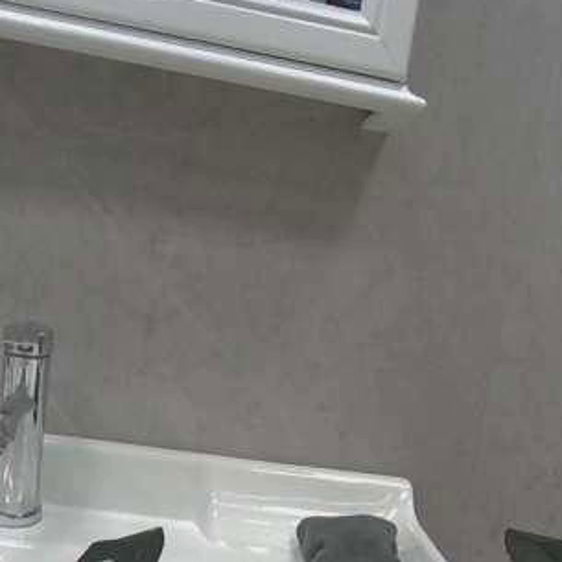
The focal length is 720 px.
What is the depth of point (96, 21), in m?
0.597
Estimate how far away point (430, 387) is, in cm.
80.9
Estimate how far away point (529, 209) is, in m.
0.788
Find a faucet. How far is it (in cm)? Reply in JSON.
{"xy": [8, 435], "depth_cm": 57.7}
